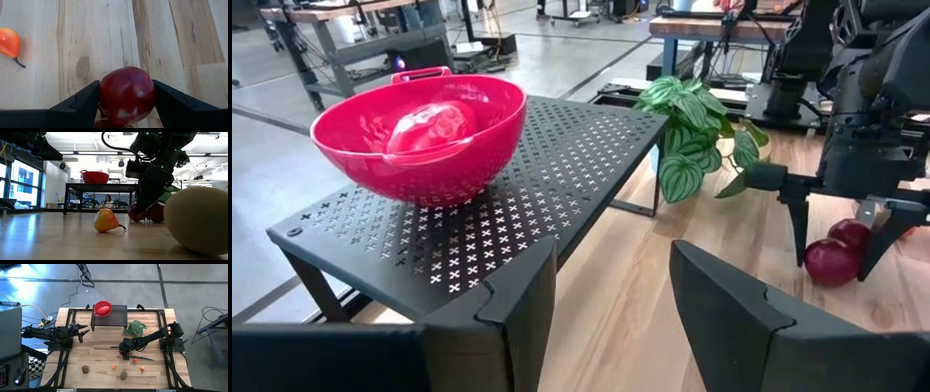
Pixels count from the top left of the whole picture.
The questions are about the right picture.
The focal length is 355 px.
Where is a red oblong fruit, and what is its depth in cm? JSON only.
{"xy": [429, 124], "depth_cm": 24.1}
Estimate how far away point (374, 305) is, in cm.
38.4
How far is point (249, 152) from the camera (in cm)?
271.3
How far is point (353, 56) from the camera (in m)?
3.12
